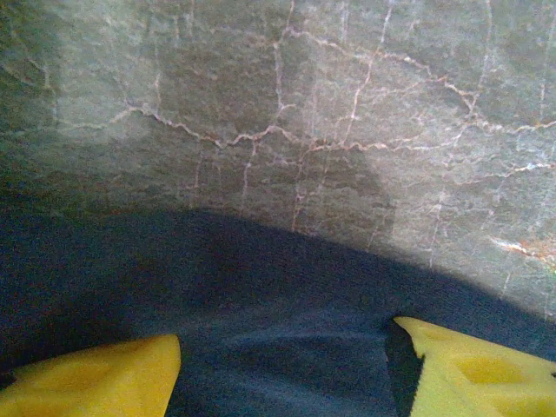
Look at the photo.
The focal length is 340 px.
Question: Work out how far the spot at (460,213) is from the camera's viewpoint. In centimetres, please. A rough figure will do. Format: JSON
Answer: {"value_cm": 9}

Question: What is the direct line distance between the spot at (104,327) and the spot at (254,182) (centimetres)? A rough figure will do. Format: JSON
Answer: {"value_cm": 5}

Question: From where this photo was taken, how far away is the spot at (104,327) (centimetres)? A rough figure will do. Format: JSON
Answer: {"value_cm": 8}

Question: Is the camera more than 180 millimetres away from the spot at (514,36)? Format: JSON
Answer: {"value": false}

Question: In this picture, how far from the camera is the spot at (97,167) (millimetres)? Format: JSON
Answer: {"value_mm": 71}

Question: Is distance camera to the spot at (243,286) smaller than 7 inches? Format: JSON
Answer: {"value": true}

